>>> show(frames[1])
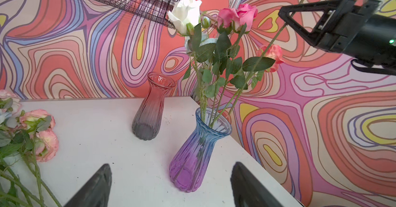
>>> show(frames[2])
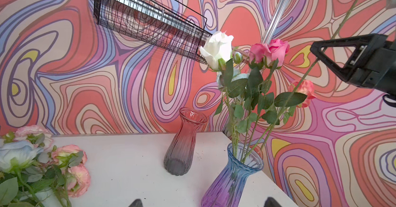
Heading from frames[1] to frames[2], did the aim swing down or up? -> Up.
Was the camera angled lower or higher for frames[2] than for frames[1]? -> Higher.
